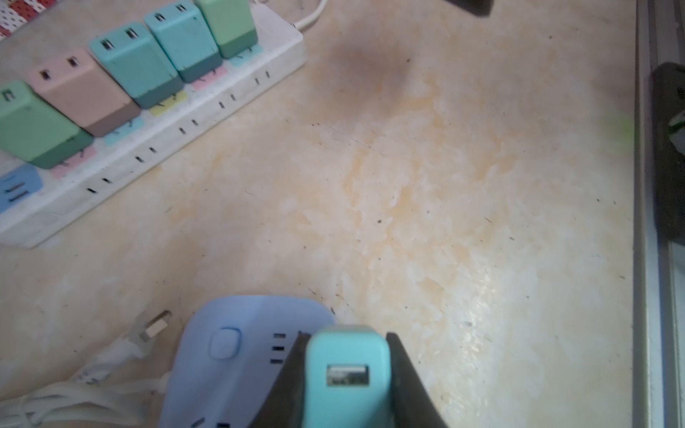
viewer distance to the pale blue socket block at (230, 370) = 5 inches
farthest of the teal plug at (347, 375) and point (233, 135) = point (233, 135)
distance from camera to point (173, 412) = 5 inches
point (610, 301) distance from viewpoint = 7 inches
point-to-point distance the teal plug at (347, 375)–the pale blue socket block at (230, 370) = 4 inches
